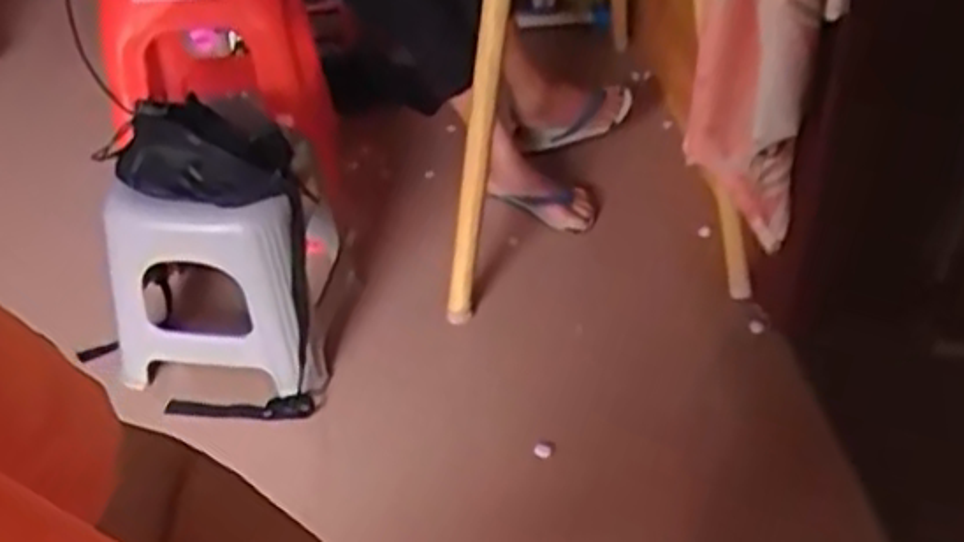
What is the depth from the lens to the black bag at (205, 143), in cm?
134.1
